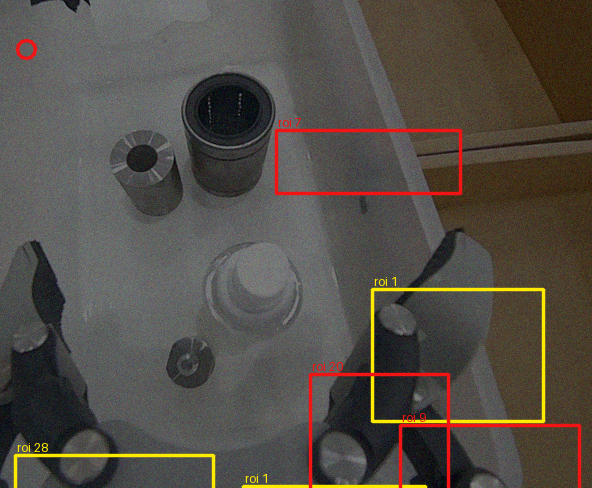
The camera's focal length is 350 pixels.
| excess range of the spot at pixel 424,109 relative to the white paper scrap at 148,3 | 9 centimetres |
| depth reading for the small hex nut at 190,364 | 17 centimetres |
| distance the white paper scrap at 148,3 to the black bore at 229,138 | 12 centimetres |
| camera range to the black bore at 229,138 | 18 centimetres |
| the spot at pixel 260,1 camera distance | 22 centimetres |
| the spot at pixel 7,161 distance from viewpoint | 14 centimetres |
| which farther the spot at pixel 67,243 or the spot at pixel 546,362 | the spot at pixel 546,362 |
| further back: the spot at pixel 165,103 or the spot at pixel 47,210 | the spot at pixel 165,103 |
